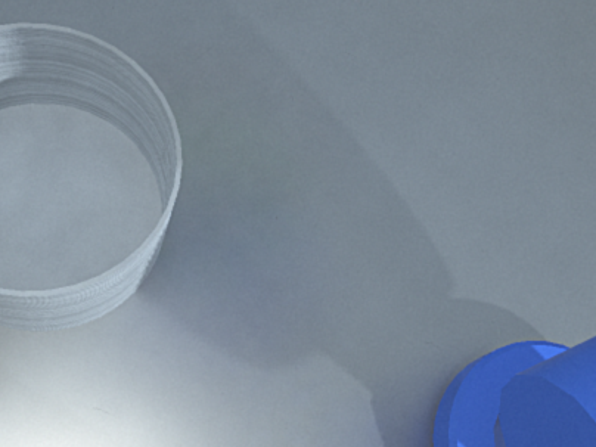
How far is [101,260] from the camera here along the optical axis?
22.32 inches

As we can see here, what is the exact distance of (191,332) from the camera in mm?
568

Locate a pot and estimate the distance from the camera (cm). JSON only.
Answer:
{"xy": [9, 198], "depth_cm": 56.8}

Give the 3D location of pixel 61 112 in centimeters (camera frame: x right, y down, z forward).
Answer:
(-16.5, -7.7, 59.7)

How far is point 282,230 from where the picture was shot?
0.607 metres

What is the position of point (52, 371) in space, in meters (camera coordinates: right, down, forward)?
(-0.157, 0.094, 0.539)

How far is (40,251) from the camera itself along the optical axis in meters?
0.560

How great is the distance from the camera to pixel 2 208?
564 millimetres

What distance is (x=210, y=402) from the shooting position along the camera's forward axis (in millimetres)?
554

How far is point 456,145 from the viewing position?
0.663 meters

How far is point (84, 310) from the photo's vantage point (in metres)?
0.520
